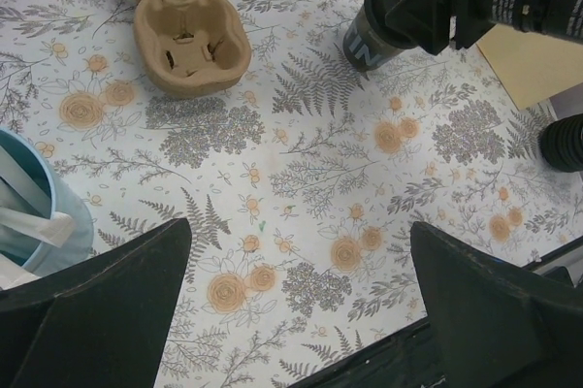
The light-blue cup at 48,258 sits 7.4 inches from the gripper's fingertips.
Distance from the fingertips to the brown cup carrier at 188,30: 13.7 inches.
